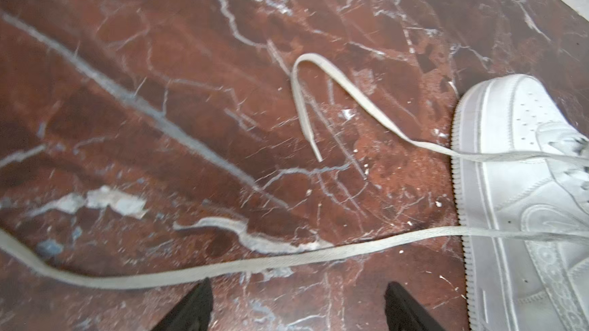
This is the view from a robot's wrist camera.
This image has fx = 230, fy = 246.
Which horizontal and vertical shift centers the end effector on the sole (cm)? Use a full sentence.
Relative to where the gripper currently aims, the sole lies 16.6 centimetres right and 11.0 centimetres down.
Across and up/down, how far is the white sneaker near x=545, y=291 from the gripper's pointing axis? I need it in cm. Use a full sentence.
To line the gripper up with the white sneaker near x=545, y=291 in its own frame, it should move 18.2 centimetres right and 6.3 centimetres down.
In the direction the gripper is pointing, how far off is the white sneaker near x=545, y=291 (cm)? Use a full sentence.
In the pointing direction, the distance still to close between the jaws and the white sneaker near x=545, y=291 is 4.6 centimetres.
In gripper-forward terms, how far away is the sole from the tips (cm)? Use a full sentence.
To be level with the sole, the gripper must still advance 5.1 centimetres.
